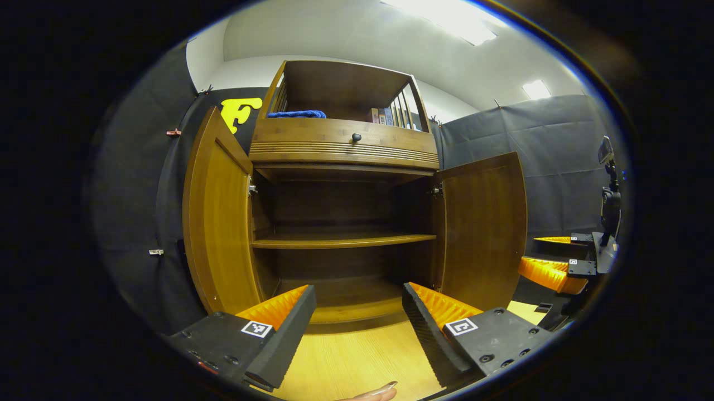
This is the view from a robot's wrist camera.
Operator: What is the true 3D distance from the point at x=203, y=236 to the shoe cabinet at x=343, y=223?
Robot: 698 millimeters
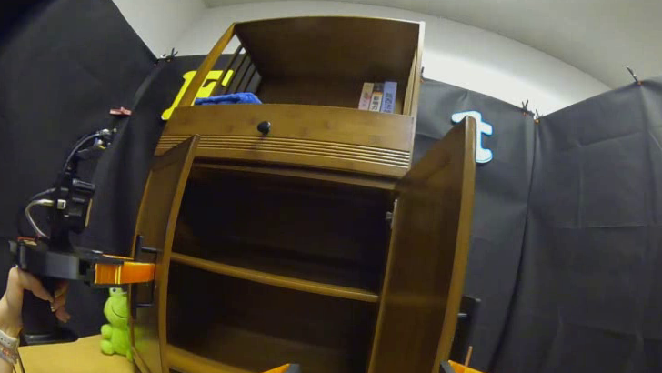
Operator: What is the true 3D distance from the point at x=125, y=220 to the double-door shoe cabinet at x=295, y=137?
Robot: 942 millimeters
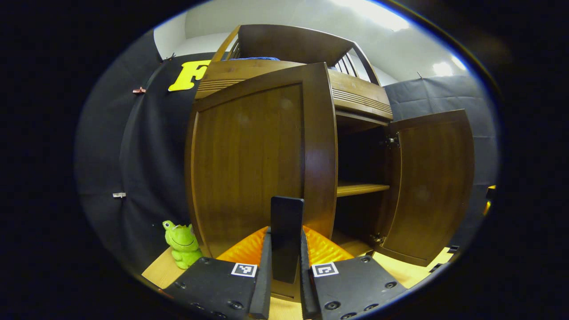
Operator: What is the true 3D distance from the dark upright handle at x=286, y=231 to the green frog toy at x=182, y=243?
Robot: 446 millimeters
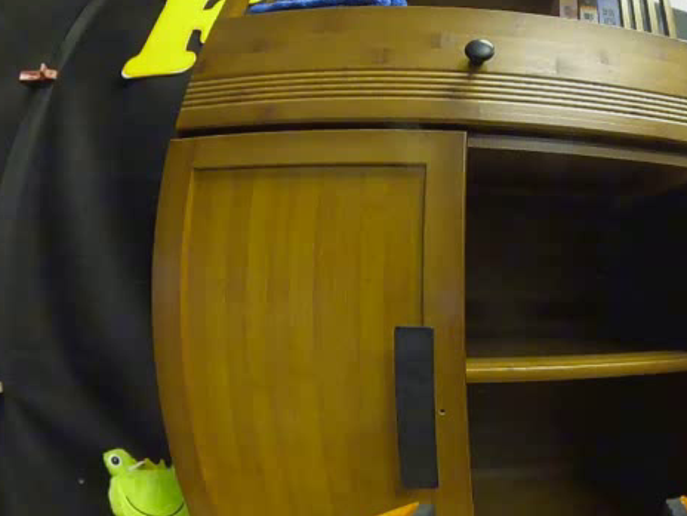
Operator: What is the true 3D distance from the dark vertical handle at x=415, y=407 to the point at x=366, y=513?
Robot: 144 millimeters
